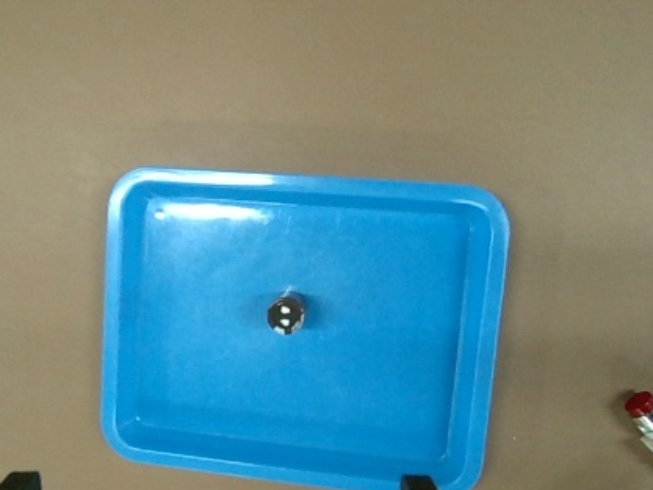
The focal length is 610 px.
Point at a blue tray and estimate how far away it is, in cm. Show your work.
Location: (127, 367)
Opposite edges: (106, 317), (496, 345)
Size in pixels = sqrt((496 - 106)**2 + (345 - 317)**2) = 391 px
Actual size ~ 33.4 cm
Distance from the camera = focal length * actual size / size in pixels = 610 * 33.4 / 391 = 52.1 cm
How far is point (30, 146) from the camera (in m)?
0.561
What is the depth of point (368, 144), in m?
0.516
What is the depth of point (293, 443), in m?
0.553
